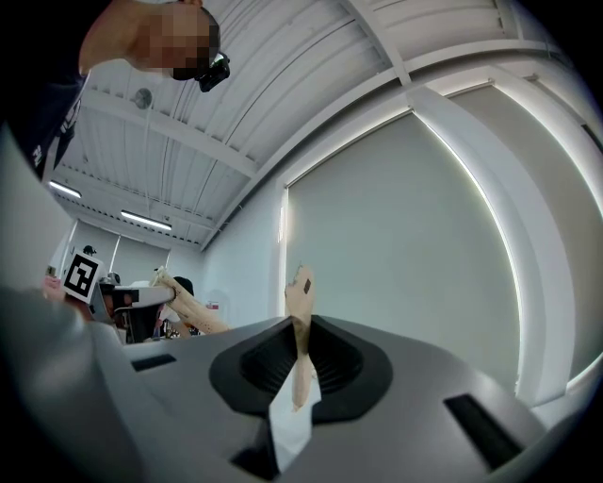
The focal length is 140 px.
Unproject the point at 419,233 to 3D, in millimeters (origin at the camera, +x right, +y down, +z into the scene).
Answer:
(666, -59, 696)

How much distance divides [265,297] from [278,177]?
1.384 m

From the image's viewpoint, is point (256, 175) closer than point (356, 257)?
No

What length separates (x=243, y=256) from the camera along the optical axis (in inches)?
68.47

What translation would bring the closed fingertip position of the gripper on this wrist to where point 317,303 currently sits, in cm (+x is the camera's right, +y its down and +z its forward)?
(9.9, 39.2, 91.3)

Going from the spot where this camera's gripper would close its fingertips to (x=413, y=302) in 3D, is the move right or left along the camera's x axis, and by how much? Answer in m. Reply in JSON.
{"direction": "right", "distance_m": 0.587}

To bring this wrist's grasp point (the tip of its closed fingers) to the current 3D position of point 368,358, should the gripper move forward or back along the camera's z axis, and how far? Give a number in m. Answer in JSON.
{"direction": "back", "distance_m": 0.055}

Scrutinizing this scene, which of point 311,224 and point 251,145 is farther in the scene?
point 251,145

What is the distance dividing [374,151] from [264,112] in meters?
1.219

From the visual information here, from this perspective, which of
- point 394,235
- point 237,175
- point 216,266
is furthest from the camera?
point 216,266

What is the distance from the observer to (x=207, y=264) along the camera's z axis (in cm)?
330.1

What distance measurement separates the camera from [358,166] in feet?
3.676

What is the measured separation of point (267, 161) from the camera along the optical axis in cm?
158.7

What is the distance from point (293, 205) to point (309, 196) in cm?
23.2

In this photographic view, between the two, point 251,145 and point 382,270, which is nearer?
point 382,270

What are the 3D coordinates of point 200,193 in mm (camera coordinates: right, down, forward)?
(-1867, -891, 2148)

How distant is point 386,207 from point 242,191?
1.918 meters

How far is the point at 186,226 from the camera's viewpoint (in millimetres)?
3065

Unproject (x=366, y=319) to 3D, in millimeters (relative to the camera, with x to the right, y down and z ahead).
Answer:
(371, 451, 756)

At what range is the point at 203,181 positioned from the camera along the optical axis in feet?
6.329

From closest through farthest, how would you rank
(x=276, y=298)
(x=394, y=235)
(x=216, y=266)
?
1. (x=394, y=235)
2. (x=276, y=298)
3. (x=216, y=266)

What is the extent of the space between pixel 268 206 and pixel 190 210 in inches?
87.69

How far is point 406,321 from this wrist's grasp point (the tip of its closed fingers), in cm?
83.3

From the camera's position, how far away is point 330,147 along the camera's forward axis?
1322 mm

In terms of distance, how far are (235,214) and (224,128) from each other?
1.532 m

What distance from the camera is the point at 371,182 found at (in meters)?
0.994

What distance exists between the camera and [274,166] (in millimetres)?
1868
